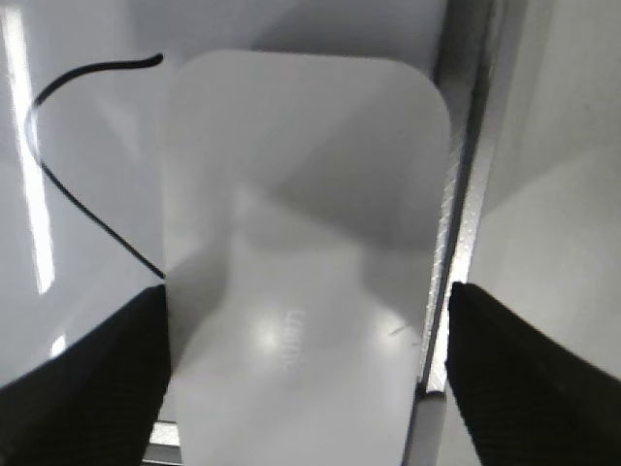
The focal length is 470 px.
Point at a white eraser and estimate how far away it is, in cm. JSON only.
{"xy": [302, 194], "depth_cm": 10.2}
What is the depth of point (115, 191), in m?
0.139
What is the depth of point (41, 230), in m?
0.145
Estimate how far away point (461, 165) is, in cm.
12.9
